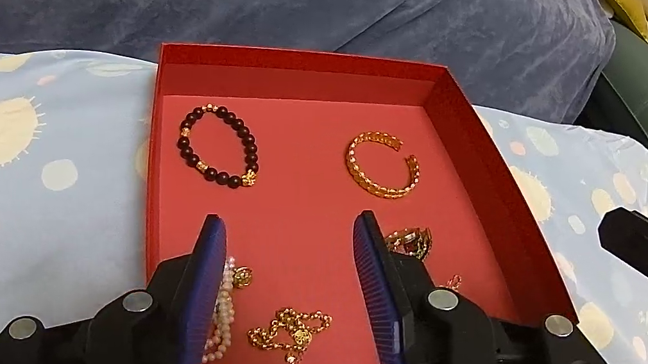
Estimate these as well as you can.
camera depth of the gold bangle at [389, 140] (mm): 314
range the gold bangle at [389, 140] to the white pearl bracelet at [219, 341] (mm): 203
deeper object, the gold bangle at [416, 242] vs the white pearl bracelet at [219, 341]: gold bangle
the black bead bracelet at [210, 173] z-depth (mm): 254
